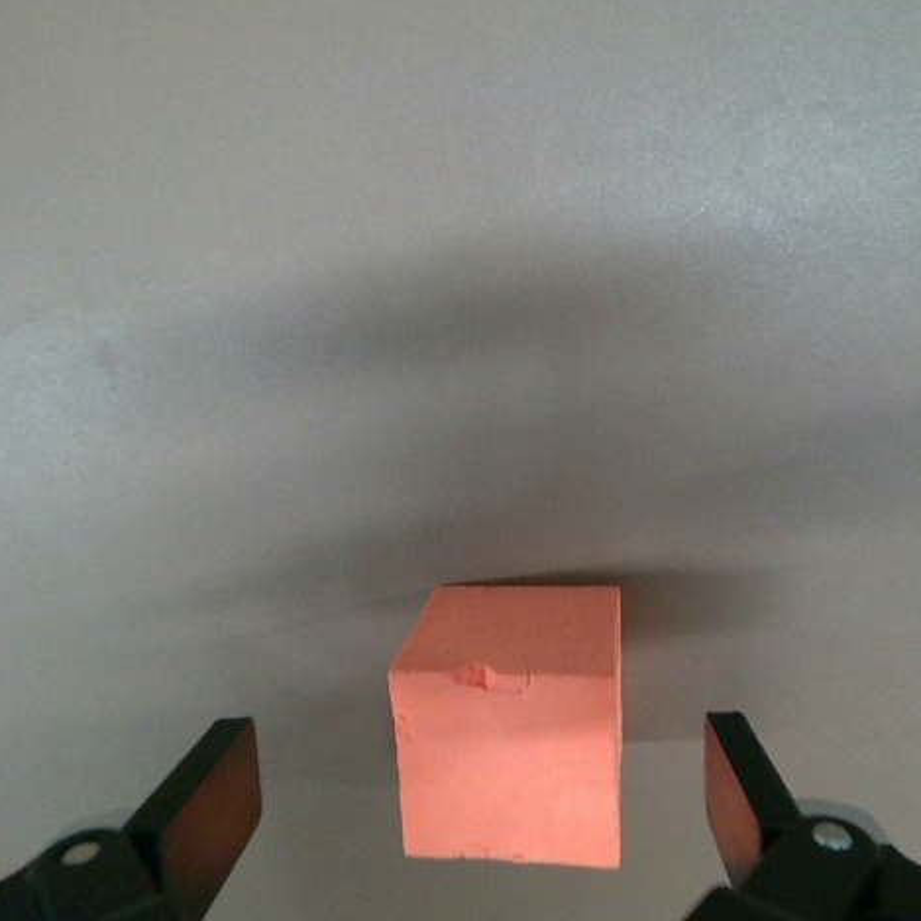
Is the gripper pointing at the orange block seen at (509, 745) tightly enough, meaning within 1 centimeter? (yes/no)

No

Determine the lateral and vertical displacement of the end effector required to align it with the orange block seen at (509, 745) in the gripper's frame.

5 millimeters right / 28 millimeters down

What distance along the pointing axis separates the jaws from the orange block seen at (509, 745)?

46 millimeters

